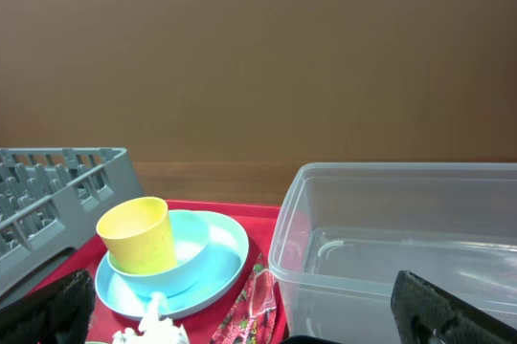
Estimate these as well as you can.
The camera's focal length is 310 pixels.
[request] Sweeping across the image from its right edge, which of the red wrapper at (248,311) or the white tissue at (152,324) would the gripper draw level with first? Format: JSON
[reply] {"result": "the red wrapper"}
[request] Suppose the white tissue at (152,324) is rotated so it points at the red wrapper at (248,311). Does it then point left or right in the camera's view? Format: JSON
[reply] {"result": "right"}
